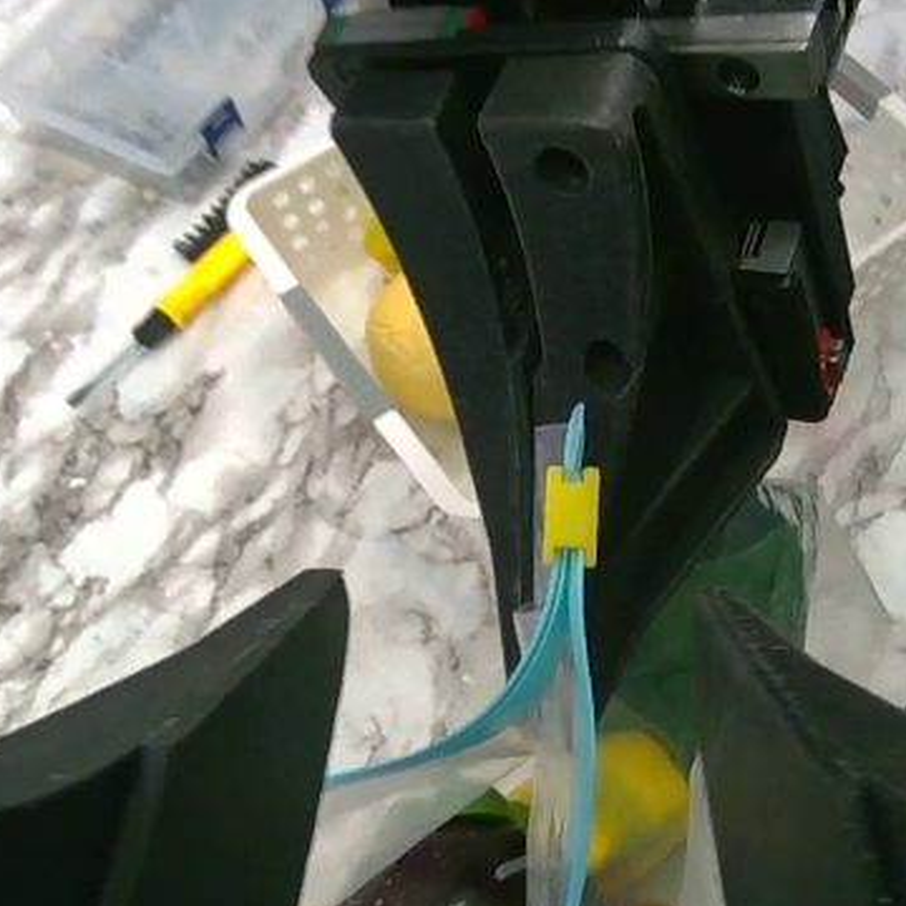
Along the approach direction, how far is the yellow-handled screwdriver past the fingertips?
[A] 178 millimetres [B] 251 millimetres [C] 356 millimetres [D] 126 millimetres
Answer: C
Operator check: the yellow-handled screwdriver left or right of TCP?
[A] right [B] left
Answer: B
